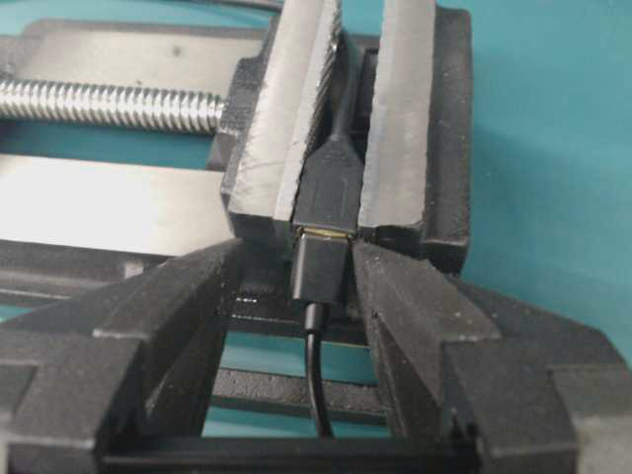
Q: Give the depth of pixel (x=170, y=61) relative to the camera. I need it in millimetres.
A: 265
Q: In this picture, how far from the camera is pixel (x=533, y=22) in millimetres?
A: 320
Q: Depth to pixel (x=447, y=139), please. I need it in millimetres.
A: 198
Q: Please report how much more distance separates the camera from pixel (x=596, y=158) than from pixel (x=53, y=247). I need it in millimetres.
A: 55
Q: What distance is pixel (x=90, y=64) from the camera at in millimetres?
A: 266
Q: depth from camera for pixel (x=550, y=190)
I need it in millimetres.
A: 253
